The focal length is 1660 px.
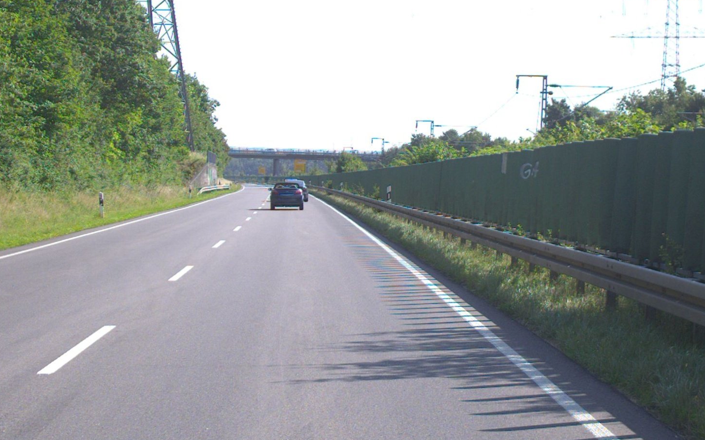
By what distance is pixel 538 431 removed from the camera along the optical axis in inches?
402

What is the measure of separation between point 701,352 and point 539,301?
6.01 meters

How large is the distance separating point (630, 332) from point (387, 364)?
2602mm

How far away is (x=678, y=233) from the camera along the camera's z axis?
49.7 ft

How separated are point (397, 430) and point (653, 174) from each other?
6581mm

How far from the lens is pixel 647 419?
35.3 feet

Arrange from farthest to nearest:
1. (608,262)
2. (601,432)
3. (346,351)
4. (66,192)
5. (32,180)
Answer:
1. (66,192)
2. (32,180)
3. (608,262)
4. (346,351)
5. (601,432)

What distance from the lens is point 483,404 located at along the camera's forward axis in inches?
445

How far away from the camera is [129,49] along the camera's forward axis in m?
71.3

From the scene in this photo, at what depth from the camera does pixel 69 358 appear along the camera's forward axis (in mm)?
13898

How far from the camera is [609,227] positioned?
18.4 metres

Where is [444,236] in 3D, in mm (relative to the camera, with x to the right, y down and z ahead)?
(2023, 370, 36590)

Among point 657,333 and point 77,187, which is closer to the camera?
point 657,333

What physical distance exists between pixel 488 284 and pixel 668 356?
10823mm

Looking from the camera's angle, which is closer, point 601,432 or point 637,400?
point 601,432

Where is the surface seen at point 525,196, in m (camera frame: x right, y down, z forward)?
(2.72, -0.37, 26.11)

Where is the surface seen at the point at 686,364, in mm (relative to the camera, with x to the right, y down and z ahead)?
(2485, 1073, 12382)

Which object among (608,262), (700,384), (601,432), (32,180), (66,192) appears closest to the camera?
(601,432)

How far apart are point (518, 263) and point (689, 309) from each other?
1342 centimetres

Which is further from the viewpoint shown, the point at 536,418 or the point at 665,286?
the point at 665,286

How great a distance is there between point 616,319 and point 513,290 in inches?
179

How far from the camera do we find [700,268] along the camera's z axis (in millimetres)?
13858

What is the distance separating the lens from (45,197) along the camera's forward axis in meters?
58.1
